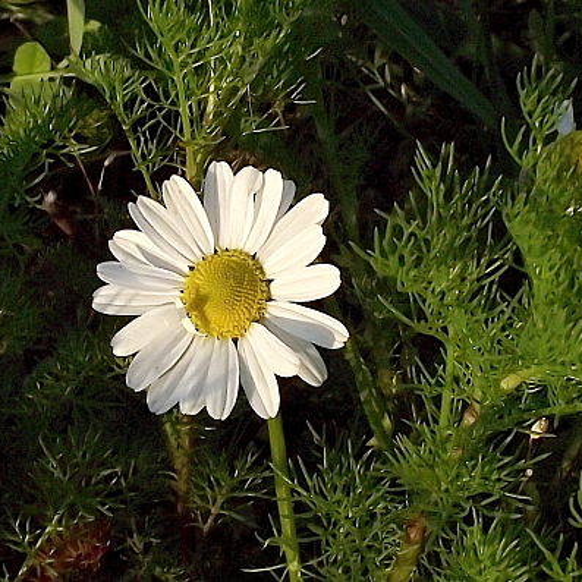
The yellow disc floret seen at [226, 293] appears at a camera distance of 29 cm.
Measured from the camera, point [399, 123] is 38 cm away.
Point [185, 472] and the white petal seen at [140, 277] sit about 4 cm from each other.
Seen from the camera, point [40, 422] lies at a depth of 32 cm.
The range from the camera to the white petal seen at [140, 277] is 29 cm.
The range from the camera to point [27, 415] is 32 cm.
The white daisy flower seen at [222, 292] lies at roughly 28 cm from the camera.
The distance from the camera to point [185, 472] comes out to 31 cm.
